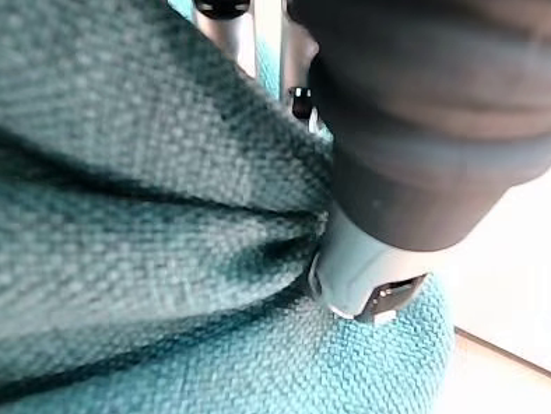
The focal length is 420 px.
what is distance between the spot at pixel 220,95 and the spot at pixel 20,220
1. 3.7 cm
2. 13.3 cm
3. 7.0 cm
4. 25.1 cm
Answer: 1. 3.7 cm
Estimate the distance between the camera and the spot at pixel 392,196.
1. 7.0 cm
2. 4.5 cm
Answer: 1. 7.0 cm
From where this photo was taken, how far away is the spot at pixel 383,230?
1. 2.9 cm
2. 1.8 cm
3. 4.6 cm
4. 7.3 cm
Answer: 4. 7.3 cm
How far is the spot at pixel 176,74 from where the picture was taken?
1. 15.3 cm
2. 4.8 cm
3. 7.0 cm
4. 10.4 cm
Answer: 3. 7.0 cm
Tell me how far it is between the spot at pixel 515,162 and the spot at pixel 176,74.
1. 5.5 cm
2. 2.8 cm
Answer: 1. 5.5 cm
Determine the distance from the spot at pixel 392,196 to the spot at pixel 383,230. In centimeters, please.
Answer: 0.7 cm
